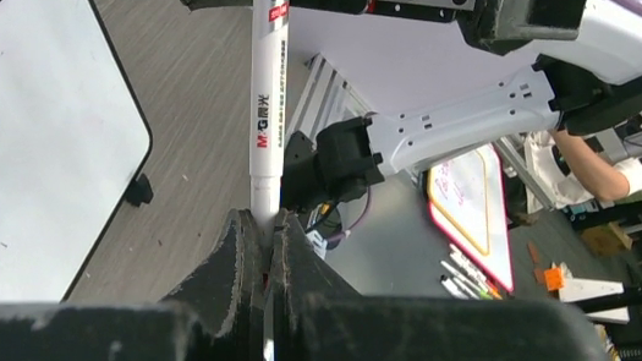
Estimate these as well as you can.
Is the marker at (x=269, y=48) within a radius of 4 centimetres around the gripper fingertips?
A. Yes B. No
B
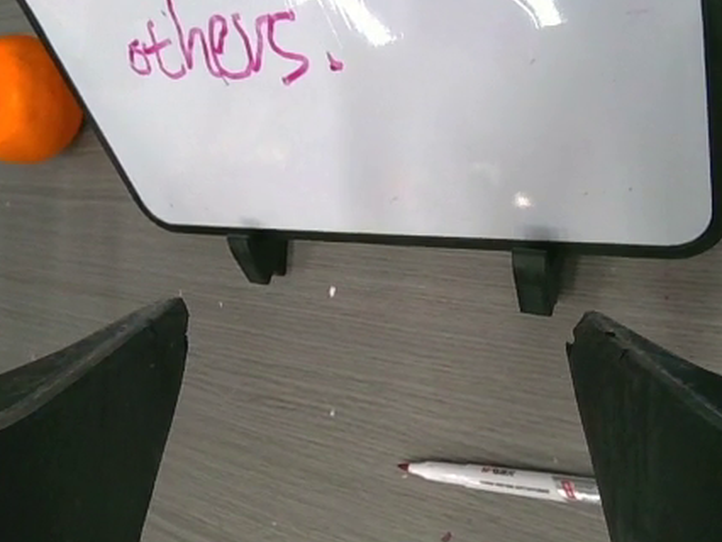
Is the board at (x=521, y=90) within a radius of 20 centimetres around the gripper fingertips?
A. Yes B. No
A
